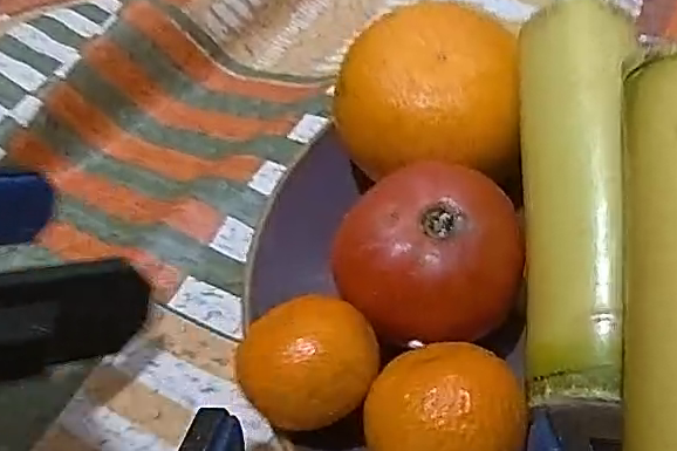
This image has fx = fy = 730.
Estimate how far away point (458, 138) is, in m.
0.198
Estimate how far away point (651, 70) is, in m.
0.143
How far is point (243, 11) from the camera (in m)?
0.302
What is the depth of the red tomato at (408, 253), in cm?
18.1
